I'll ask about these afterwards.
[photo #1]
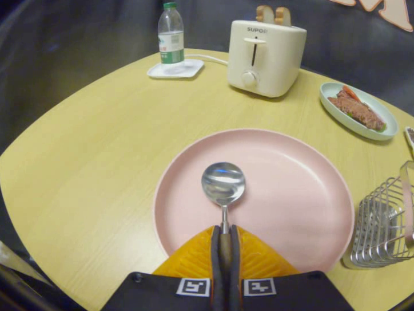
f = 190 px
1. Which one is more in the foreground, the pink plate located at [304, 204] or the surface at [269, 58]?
the pink plate located at [304, 204]
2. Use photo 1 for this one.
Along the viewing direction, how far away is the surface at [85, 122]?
33.4 centimeters
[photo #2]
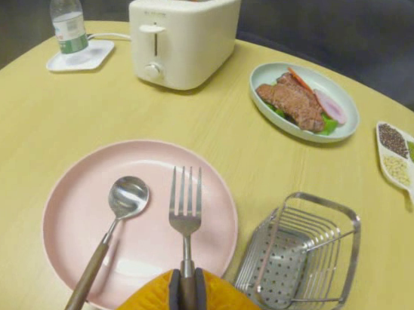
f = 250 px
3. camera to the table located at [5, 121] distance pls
34.3 centimeters
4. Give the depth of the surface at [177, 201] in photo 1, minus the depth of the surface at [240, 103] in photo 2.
-20.3 centimeters
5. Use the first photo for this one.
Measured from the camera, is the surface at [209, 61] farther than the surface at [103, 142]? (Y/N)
Y
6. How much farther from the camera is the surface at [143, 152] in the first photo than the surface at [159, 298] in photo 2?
17.2 centimeters
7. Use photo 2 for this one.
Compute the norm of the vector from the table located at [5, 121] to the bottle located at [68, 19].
25.3 centimeters
